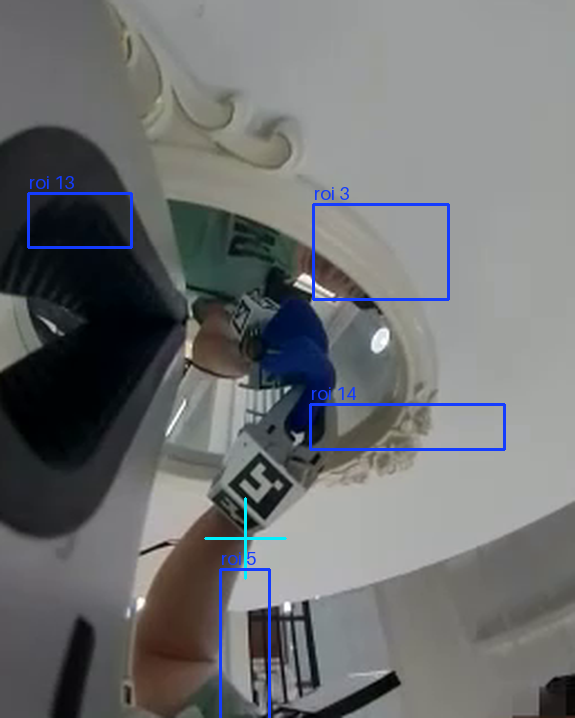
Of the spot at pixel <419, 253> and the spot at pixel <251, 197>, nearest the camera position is the spot at pixel <251, 197>.
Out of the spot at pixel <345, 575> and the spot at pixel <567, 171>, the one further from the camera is the spot at pixel <345, 575>.
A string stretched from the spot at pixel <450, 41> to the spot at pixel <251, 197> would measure 25.5 cm.
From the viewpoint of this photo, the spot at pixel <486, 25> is 20.1 cm away.
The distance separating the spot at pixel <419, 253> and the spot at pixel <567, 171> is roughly 22.7 cm.
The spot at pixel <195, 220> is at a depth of 34.8 cm.
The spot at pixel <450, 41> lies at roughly 21.8 cm from the camera.
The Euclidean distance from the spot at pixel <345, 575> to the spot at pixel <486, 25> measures 164.5 cm.
